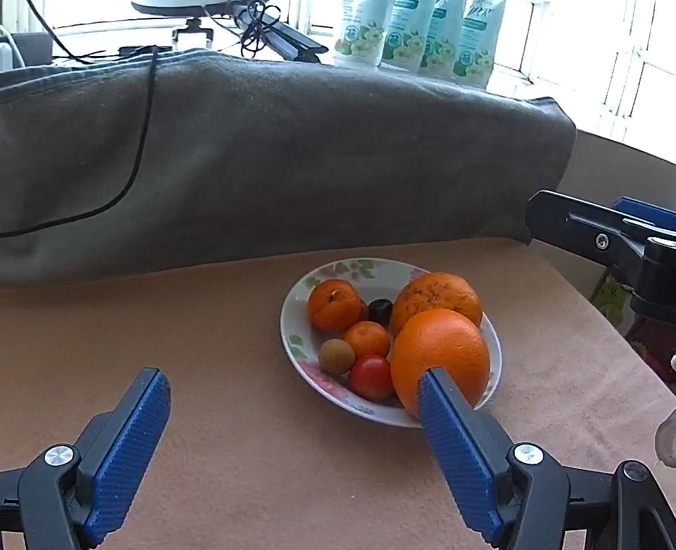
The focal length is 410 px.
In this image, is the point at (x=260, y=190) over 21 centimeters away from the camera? Yes.
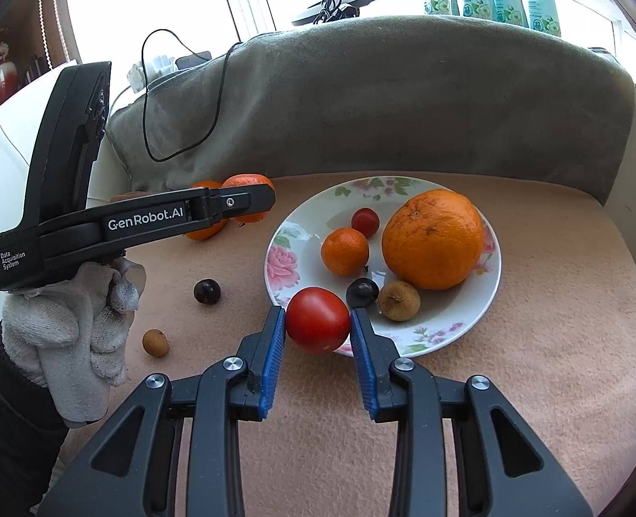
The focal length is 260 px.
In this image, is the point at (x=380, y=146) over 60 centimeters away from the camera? No.
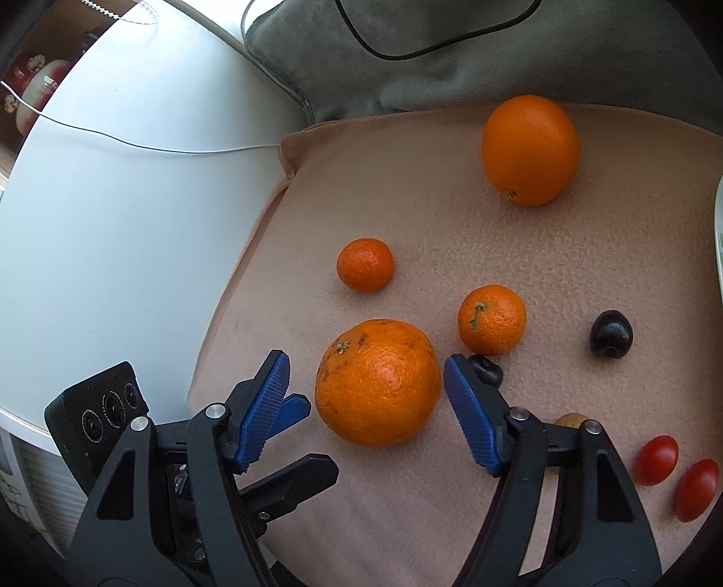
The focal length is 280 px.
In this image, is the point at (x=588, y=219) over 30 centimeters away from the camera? No.
